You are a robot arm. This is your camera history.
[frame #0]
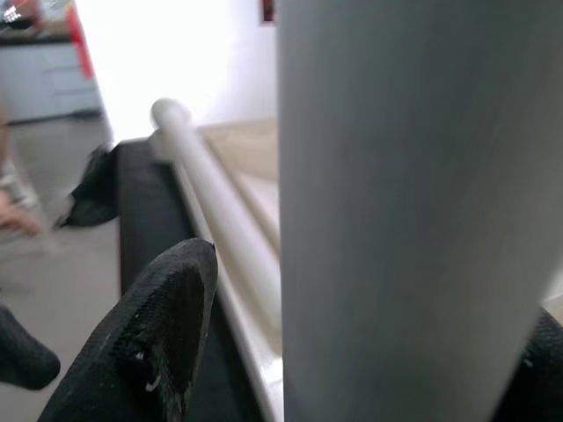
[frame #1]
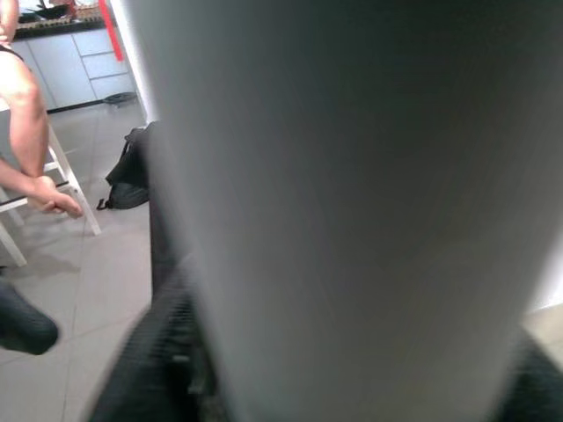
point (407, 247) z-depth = 2 inches
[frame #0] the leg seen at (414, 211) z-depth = 2 inches
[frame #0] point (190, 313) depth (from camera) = 3 inches
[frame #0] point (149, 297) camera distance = 3 inches
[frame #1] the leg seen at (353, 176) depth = 2 inches
